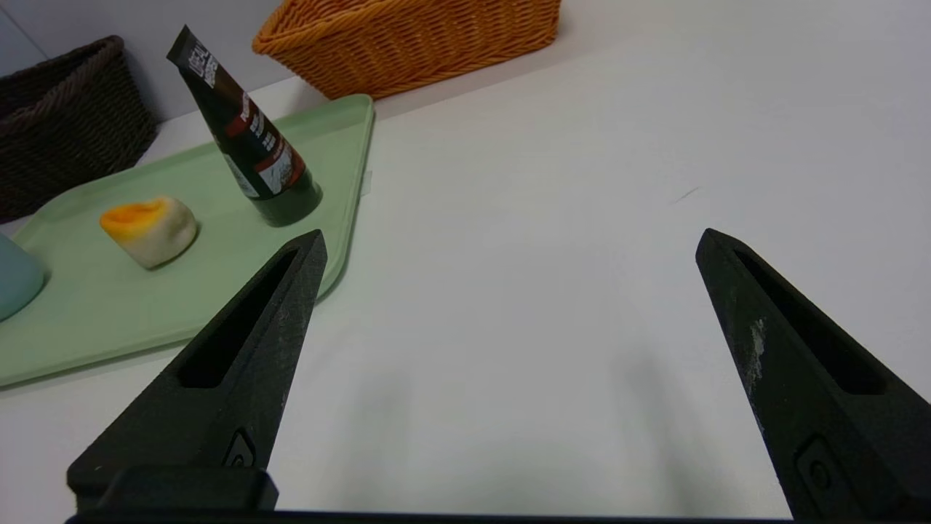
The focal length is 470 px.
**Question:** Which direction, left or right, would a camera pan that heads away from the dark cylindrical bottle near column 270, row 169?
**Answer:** right

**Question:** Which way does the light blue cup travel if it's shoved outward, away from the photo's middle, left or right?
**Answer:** left

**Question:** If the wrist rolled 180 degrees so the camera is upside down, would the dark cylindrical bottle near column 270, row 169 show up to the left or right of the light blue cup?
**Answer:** left

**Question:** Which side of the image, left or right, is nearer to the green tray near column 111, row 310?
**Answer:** left

